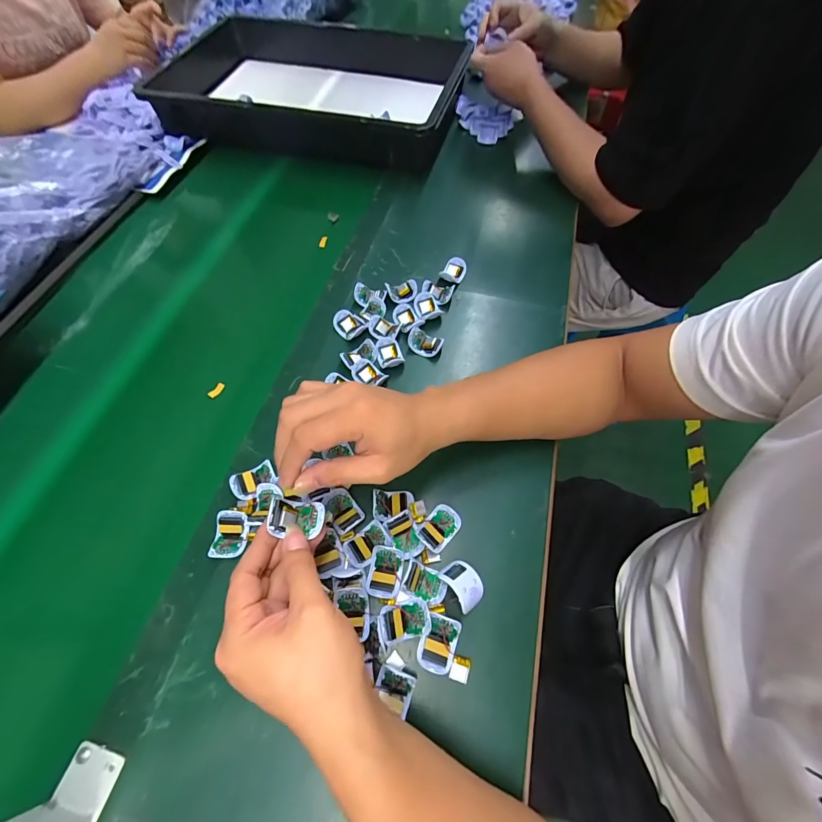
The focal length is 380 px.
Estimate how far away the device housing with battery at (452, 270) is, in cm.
53.1
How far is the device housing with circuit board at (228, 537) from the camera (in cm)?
35.8
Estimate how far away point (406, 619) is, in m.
0.31
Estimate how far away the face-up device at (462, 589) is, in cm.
33.5
